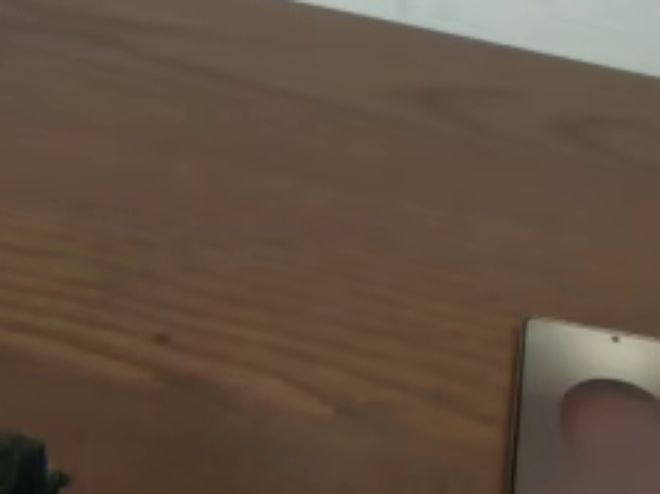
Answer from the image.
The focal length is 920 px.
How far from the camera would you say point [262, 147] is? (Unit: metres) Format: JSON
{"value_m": 0.459}
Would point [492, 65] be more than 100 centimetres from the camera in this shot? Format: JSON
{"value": false}
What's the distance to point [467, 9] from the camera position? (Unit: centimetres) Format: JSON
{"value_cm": 58.5}
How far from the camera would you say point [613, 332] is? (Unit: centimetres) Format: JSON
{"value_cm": 35.5}
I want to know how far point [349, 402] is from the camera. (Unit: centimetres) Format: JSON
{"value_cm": 33.1}
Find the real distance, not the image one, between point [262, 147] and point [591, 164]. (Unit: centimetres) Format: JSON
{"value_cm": 17.4}
